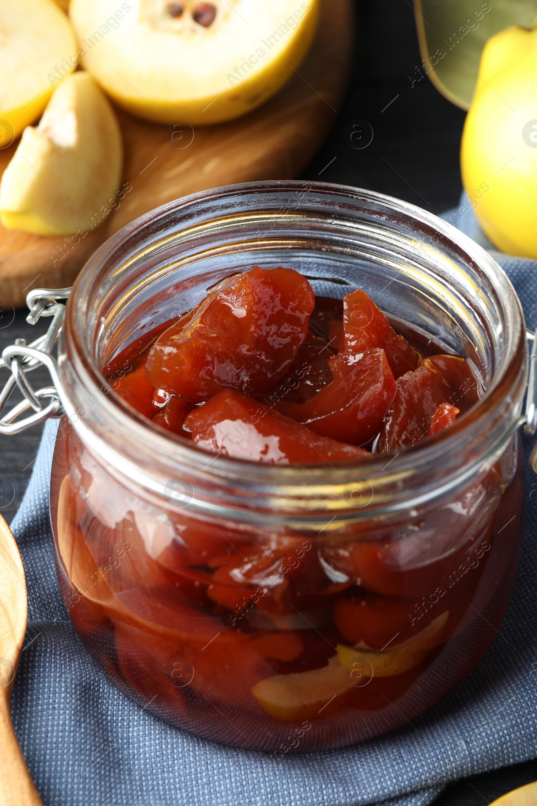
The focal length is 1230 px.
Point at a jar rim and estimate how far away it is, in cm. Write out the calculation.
Position in the image: (279, 474)
Opposite edges: (59, 361), (523, 384)
Apparent span = √((523 − 59)² + (384 − 361)²) = 465 px
Real span ≈ 10.0 cm
Distance from the camera = focal length × real span ÷ apparent span = 1230 × 10.0 ÷ 465 = 26.5 cm
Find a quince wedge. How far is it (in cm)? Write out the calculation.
Position in the image: (396, 655)
Opposite edges: (346, 668), (443, 634)
Apparent span = √((443 − 346)² + (668 − 634)²) = 103 px
Real span ≈ 2.3 cm
Distance from the camera = focal length × real span ÷ apparent span = 1230 × 2.3 ÷ 103 = 27.5 cm
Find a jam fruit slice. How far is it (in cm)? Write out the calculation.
Position in the image: (262, 434)
Opposite edges: (188, 415), (369, 457)
Apparent span = √((369 − 188)² + (457 − 415)²) = 186 px
Real span ≈ 4.0 cm
Distance from the camera = focal length × real span ÷ apparent span = 1230 × 4.0 ÷ 186 = 26.5 cm
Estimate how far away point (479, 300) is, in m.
0.299
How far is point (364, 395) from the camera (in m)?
0.274
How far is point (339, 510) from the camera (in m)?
0.248
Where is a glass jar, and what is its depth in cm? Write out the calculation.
Position in the image: (268, 536)
Opposite edges: (272, 750), (304, 185)
Apparent span = √((304 − 272)² + (750 − 185)²) = 566 px
Real span ≈ 12.6 cm
Distance from the camera = focal length × real span ÷ apparent span = 1230 × 12.6 ÷ 566 = 27.4 cm
